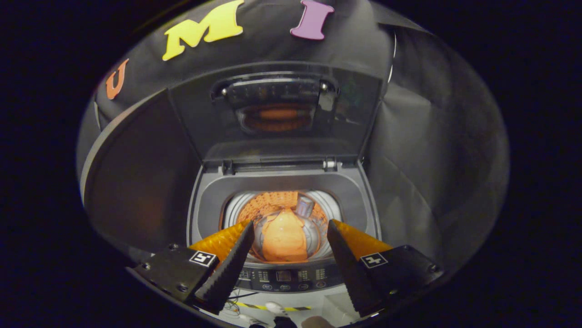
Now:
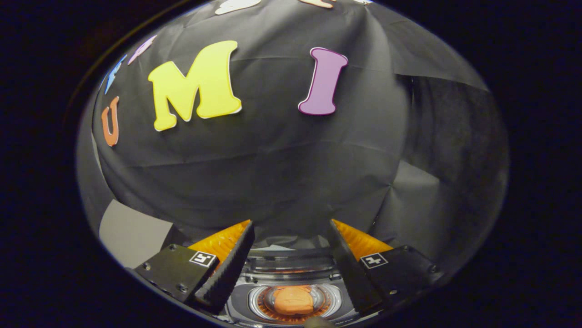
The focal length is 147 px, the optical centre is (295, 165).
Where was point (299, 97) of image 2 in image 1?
[291, 25]
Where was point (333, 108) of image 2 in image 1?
[322, 36]
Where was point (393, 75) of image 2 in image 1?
[375, 23]
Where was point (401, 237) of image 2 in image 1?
[399, 163]
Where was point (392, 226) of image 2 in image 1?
[385, 148]
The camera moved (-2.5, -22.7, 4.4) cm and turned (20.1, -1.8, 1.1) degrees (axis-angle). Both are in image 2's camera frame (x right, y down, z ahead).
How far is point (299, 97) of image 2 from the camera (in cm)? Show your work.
Match in image 1: (291, 25)
Lens distortion: too large to triangulate
Depth by eye: about 41.8 cm
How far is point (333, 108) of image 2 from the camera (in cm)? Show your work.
Match in image 1: (322, 36)
Lens distortion: too large to triangulate
Depth by eye: about 45.5 cm
